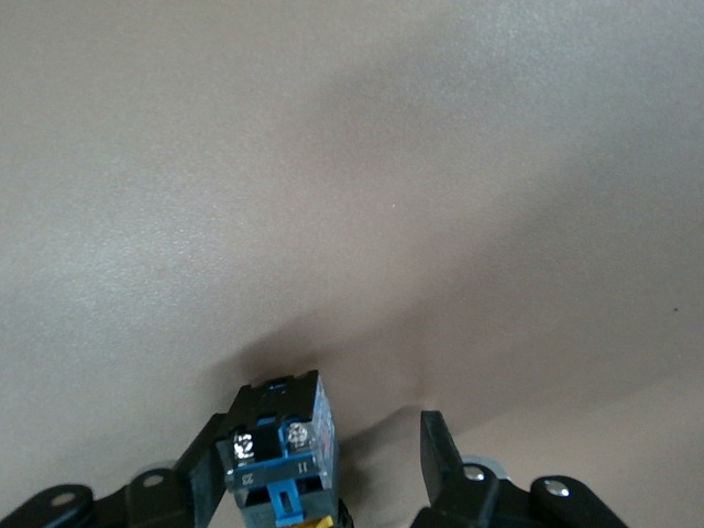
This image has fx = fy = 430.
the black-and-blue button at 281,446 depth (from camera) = 12cm.
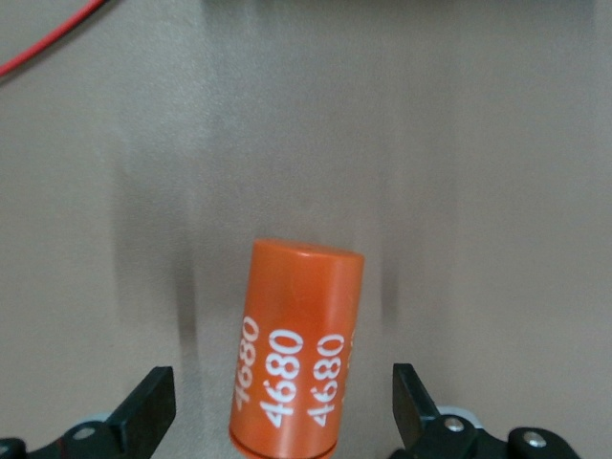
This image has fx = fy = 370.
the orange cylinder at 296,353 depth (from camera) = 13cm.
